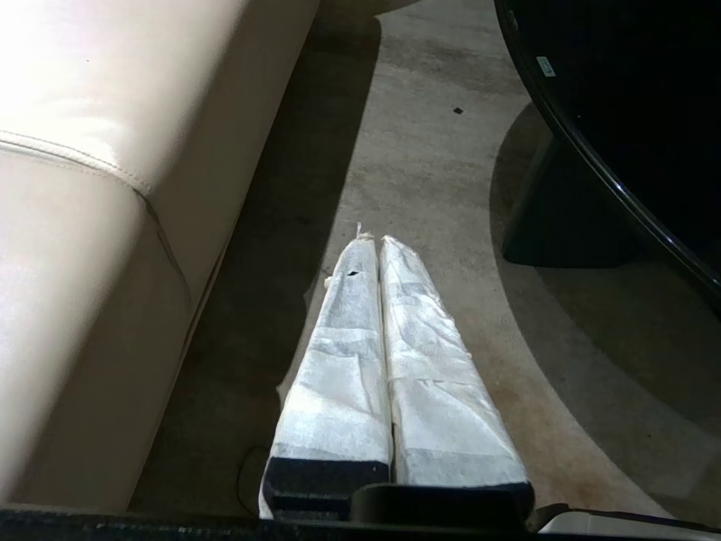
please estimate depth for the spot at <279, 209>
33.2 in

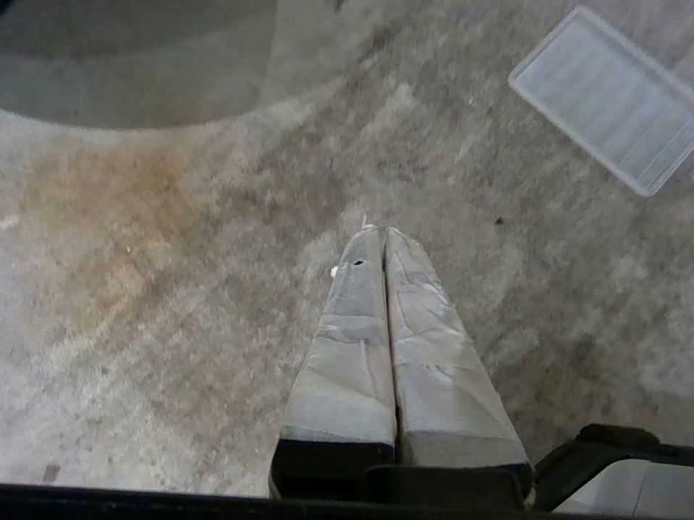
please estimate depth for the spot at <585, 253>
26.0 in

